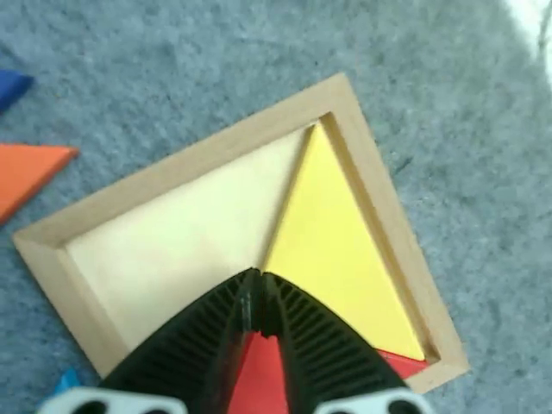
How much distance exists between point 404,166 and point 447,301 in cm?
5.7

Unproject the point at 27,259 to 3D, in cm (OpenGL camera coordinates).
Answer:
(-8.4, -1.7, -12.7)

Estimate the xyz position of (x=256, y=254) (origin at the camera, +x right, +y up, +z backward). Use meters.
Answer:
(-0.010, -0.017, -0.141)

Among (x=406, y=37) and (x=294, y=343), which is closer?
(x=294, y=343)

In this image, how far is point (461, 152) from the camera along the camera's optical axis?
14.7cm

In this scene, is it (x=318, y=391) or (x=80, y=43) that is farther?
(x=80, y=43)

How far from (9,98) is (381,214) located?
0.129 meters

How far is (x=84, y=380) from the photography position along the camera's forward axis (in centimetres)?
14.4

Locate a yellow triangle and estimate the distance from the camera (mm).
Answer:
(336, 250), 137 mm

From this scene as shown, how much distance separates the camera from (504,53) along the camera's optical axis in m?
0.143

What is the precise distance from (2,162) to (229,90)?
76 mm

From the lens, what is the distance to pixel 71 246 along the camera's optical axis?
0.132m

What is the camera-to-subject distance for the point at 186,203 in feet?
0.446

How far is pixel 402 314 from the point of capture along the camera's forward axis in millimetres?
142

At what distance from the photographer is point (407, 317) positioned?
0.143 m

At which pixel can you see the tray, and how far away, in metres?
(208, 155), 0.129 metres

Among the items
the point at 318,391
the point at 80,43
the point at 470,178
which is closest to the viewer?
the point at 318,391

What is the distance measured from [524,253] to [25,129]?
0.189 metres

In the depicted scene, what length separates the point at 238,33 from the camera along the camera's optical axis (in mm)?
133
